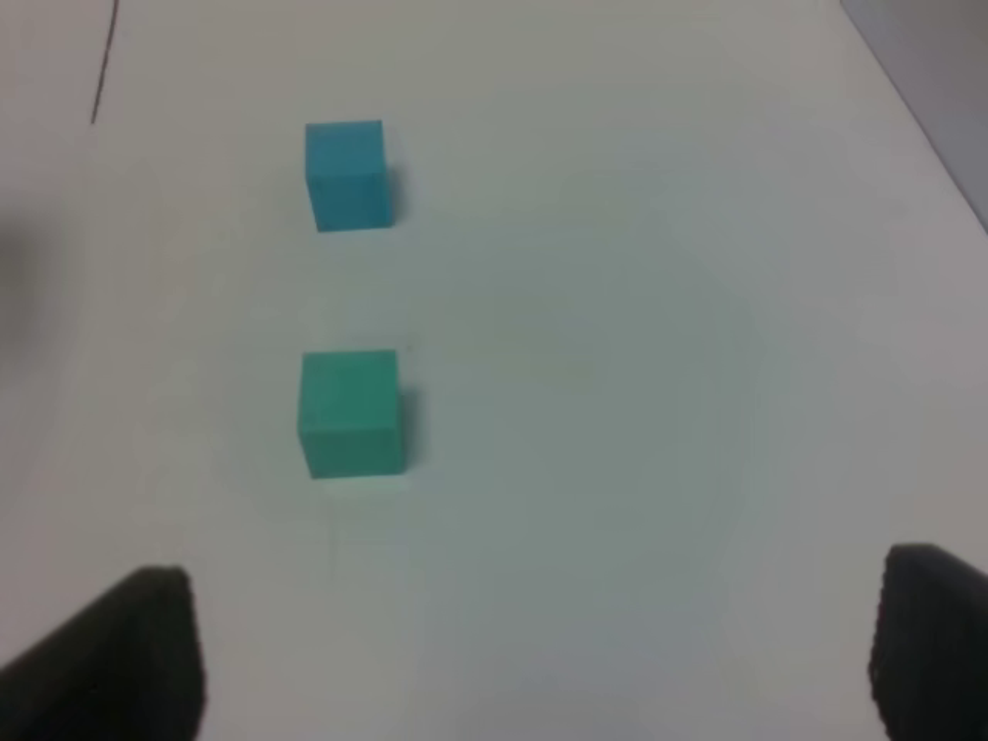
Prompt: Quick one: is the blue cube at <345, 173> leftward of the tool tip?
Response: Yes

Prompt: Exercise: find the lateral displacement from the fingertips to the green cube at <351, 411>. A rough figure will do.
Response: Left 5 cm

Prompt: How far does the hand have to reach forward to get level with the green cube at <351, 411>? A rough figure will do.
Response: Around 25 cm

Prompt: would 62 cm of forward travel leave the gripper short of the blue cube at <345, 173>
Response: No

